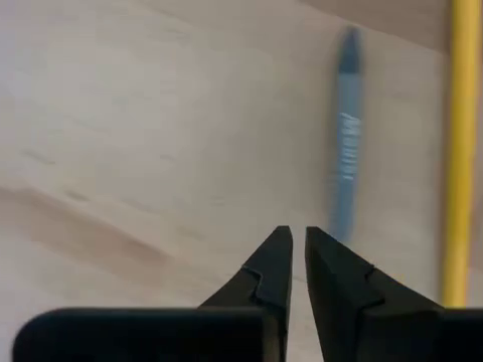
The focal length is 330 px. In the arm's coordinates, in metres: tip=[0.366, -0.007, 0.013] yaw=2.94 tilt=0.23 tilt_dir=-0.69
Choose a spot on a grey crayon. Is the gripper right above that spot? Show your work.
Grey crayon: pixel (346, 160)
Spot straight below the gripper: (307, 218)
Error right in the image ≈ 0.014 m
Error up in the image ≈ 0.023 m
Image right, in the arm's axes = (cos(yaw), sin(yaw)) = (cos(2.94), sin(2.94)) = (-0.980, 0.200)
Image up, in the arm's axes = (-sin(yaw), cos(yaw)) = (-0.200, -0.980)
Move = error right × image right + error up × image up = 0.014 × (-0.980, 0.200) + 0.023 × (-0.200, -0.980) = (-0.018, -0.020) m
New position = tip + move = (0.366, -0.007) + (-0.018, -0.020) = (0.348, -0.027) m
Length of the move = √((-0.018)² + (-0.020)²) = 0.027 m
Lined up (within 0.02 m)? 0.027 ≥ 0.02, so no
